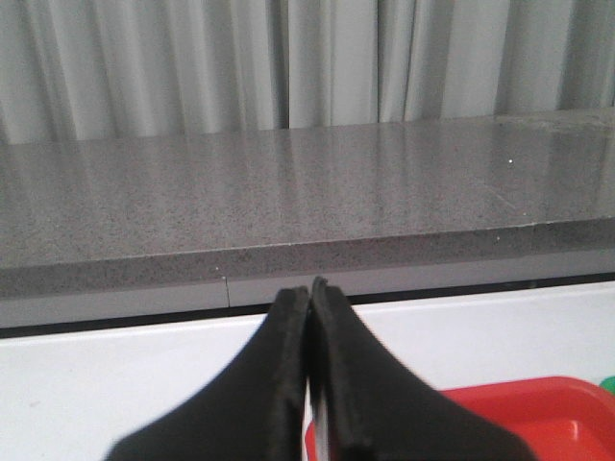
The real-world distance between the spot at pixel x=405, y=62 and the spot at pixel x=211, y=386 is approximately 104.4cm.
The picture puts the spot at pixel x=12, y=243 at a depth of 58.7cm.
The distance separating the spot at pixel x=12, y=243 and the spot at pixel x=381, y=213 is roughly 46.3cm.
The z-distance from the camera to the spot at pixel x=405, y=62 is 103.1cm.
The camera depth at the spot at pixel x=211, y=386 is 7.3cm.
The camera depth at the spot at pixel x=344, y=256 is 56.6cm.
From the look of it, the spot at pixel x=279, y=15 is 98.5cm from the camera.
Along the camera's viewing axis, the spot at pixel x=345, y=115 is 105.8cm out.
